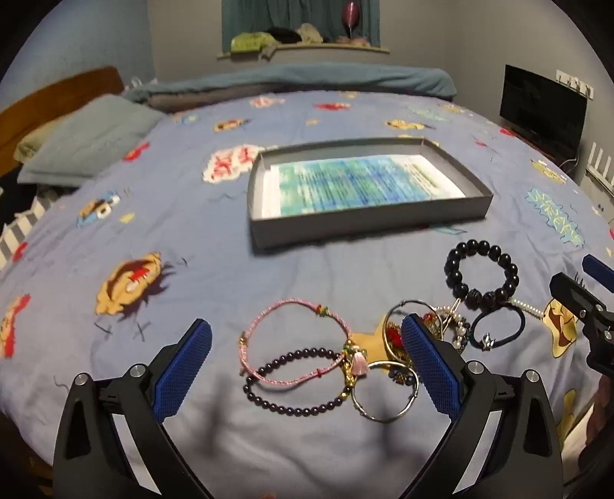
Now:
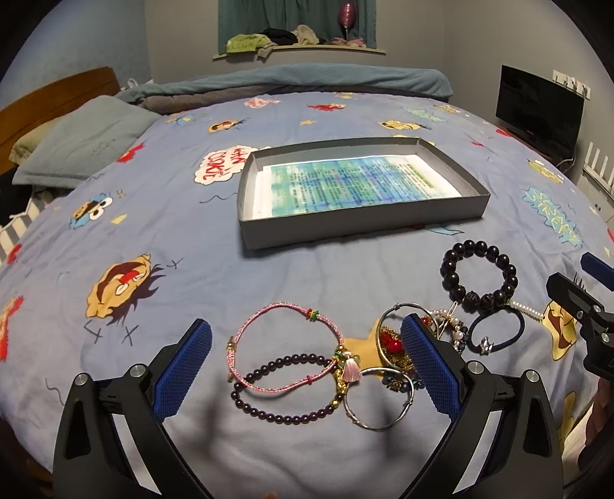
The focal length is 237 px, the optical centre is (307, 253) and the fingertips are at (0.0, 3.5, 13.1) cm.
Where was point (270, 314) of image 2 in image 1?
[281, 310]
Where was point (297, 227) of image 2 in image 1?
[306, 226]
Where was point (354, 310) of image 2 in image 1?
[361, 306]
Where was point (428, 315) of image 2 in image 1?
[432, 311]
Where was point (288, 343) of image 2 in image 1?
[298, 337]
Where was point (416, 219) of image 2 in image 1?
[421, 219]
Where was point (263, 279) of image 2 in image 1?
[273, 276]
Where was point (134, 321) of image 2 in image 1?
[145, 318]
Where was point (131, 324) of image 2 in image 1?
[143, 321]
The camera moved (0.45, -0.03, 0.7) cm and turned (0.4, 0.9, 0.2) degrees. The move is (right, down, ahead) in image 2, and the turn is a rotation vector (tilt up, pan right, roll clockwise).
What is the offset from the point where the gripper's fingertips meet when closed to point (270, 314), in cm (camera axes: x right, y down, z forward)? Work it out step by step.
In image 1: (281, 310)
Lens distortion: small
Corrected for the turn = (281, 310) rotated by (-0.4, -0.9, -0.2) degrees = (277, 312)
Parallax in x = 277 − 270 = 7 px, too small to triangulate
Depth ≈ 17.6 cm
Right of the camera ≈ -2.8 cm
Down from the camera ≈ 4.7 cm
From the fingertips = (right, down, depth) − fingertips = (-2.8, 4.7, 17.6) − (0.0, 3.5, 13.1) = (-2.8, 1.2, 4.5) cm
Is that point where the fingertips would close? no
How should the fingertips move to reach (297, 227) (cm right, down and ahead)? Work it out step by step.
In image 1: (306, 226)
Lens distortion: small
Corrected for the turn = (306, 226) rotated by (-0.4, -0.9, -0.2) degrees = (302, 228)
Parallax in x = 302 − 297 = 5 px, too small to triangulate
Depth ≈ 21.7 cm
Right of the camera = (x − centre x) × depth / focal length = (297 − 307) × 21.7 / 237 = -0.9 cm
Down from the camera = (y − centre y) × depth / focal length = (227 − 253) × 21.7 / 237 = -2.4 cm
From the fingertips = (right, down, depth) − fingertips = (-0.9, -2.4, 21.7) − (0.0, 3.5, 13.1) = (-0.9, -5.9, 8.6) cm
Is that point where the fingertips would close? no
